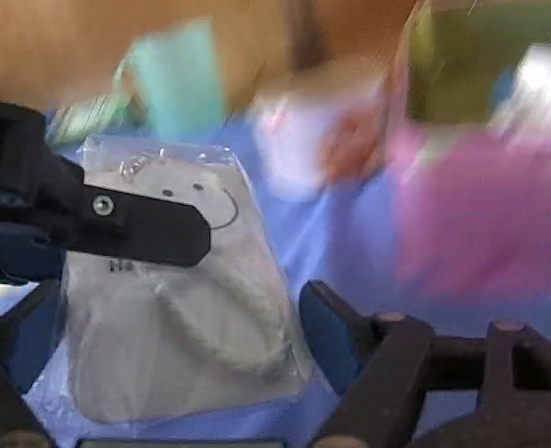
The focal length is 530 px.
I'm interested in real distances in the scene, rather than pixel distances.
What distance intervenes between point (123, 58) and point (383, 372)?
58.7 centimetres

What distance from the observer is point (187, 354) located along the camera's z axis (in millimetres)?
124

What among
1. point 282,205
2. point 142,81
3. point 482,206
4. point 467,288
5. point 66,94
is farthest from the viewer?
point 66,94

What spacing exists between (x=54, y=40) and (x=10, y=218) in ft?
1.868

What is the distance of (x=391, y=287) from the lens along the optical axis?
0.234 m

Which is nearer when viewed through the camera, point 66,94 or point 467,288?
point 467,288

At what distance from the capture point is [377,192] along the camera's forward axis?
0.308 metres

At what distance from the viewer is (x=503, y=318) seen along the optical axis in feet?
0.655

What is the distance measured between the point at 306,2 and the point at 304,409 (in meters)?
0.453

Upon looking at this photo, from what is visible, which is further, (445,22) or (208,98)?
(208,98)

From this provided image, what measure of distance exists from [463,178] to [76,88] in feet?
1.790

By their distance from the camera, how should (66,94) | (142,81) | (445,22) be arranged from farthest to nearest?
(66,94) → (142,81) → (445,22)

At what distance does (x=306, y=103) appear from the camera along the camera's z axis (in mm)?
311

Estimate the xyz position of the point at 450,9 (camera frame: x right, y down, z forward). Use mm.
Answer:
(156, -177, 422)

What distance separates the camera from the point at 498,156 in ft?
0.580

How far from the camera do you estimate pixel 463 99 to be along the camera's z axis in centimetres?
39.2

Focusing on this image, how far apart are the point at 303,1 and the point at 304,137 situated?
11.07 inches

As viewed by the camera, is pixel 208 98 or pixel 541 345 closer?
pixel 541 345

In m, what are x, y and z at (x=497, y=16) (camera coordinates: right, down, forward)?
(0.198, -0.169, 0.415)

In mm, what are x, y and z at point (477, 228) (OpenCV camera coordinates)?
(76, 3, 194)

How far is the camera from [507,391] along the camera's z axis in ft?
0.237

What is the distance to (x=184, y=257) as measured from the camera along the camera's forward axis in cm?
12.9

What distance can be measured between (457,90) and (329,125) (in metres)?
0.165
